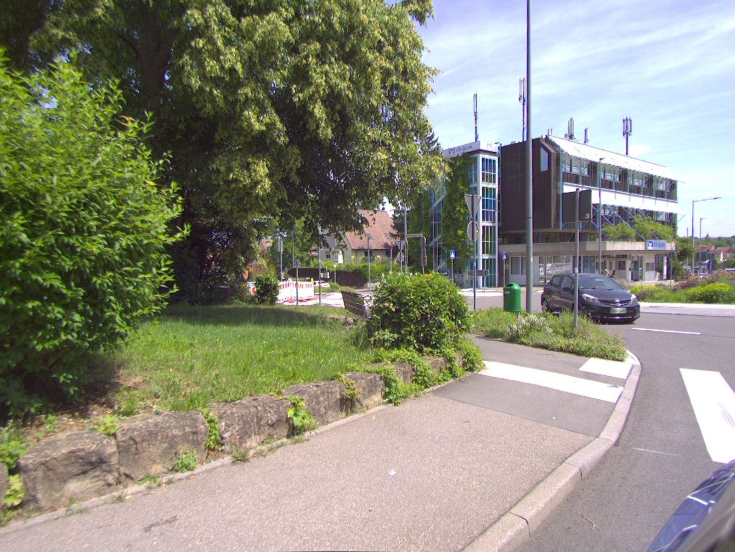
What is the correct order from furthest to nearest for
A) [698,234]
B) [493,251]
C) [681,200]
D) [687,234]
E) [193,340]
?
[698,234] > [681,200] > [687,234] > [493,251] > [193,340]

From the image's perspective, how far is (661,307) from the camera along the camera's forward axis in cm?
1856

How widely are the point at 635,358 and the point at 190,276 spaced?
1268 cm

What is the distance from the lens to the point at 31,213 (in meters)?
2.93

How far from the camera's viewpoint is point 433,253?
48.3 metres

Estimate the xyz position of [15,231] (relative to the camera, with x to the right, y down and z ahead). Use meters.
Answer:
(-2.28, -0.28, 2.80)

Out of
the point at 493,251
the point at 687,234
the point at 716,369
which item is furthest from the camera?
the point at 687,234

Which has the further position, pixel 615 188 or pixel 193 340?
pixel 615 188

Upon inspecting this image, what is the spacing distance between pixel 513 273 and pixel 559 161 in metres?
11.0

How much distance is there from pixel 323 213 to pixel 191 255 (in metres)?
7.18

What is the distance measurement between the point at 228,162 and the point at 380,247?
65.2m

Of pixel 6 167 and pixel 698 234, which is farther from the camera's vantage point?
pixel 698 234

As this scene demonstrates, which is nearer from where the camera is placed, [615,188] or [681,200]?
[615,188]

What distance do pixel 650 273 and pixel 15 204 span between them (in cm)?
5503

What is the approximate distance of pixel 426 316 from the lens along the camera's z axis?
6.25 m

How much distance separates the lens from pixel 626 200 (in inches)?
1993

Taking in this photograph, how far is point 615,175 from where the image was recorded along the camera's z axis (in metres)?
50.8

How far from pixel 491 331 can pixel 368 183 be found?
449cm

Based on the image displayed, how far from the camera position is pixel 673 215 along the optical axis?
59.0 metres

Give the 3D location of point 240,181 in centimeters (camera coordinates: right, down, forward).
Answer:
(-196, -138, 686)

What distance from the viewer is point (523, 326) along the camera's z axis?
9.59 m

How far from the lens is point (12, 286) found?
2766 millimetres

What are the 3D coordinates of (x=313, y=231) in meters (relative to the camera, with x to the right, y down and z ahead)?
(-1.12, -0.87, 9.19)
